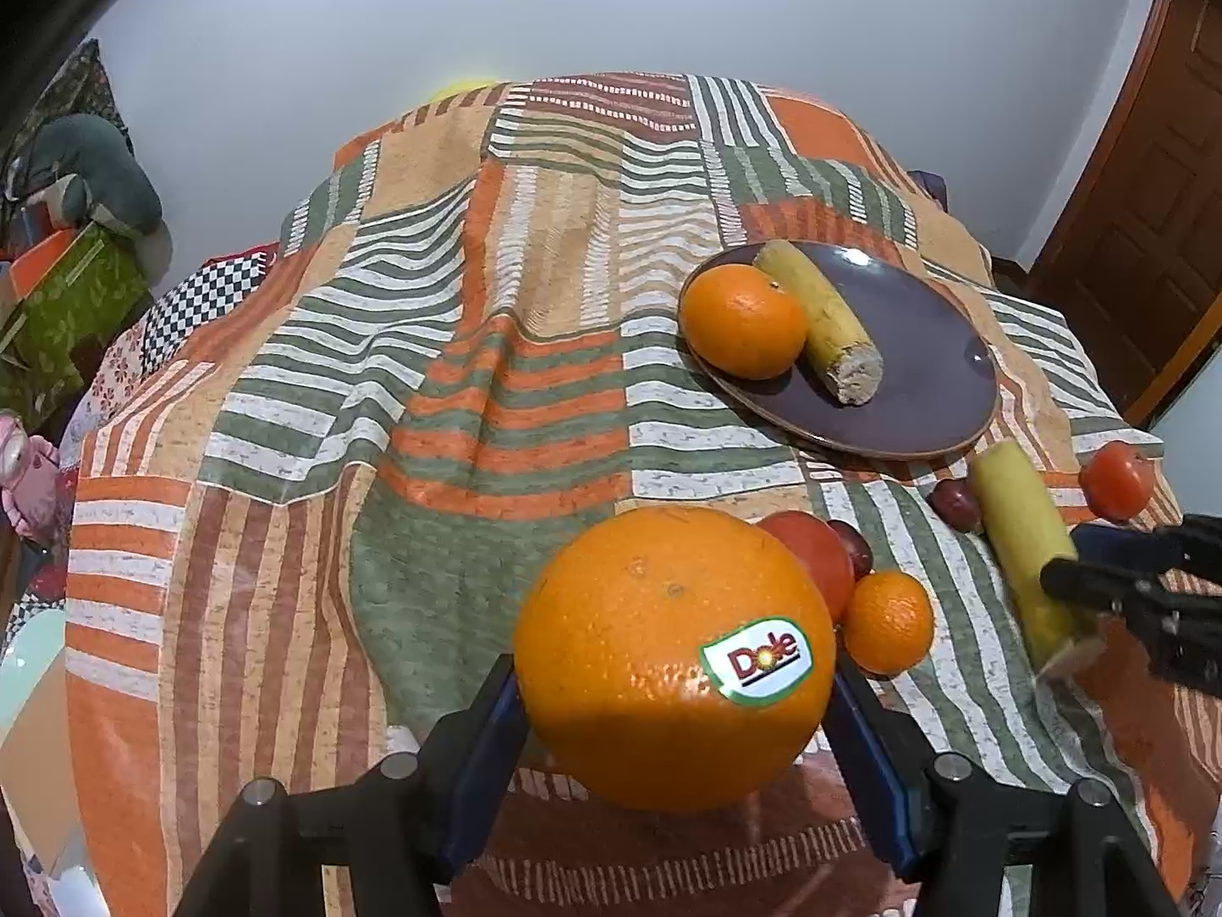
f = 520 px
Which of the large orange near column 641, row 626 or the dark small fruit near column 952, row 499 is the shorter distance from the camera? large orange
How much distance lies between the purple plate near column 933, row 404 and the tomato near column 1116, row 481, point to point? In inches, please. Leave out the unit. 5.3
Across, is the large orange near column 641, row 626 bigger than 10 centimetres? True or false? False.
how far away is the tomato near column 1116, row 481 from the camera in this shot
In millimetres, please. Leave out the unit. 234
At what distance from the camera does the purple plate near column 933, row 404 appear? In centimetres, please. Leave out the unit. 25.8
